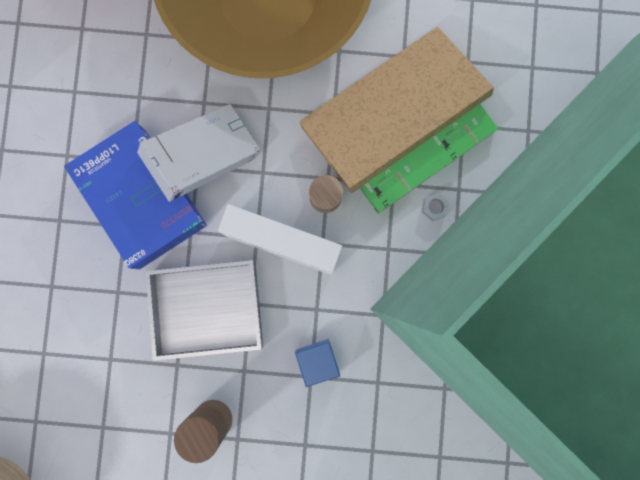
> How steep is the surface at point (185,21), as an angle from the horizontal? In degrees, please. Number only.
47
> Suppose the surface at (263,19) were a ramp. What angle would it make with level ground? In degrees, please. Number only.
0
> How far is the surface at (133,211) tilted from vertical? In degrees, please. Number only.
90
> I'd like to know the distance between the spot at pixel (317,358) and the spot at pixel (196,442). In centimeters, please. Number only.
10.8
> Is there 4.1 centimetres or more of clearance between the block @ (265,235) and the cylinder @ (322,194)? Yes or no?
no
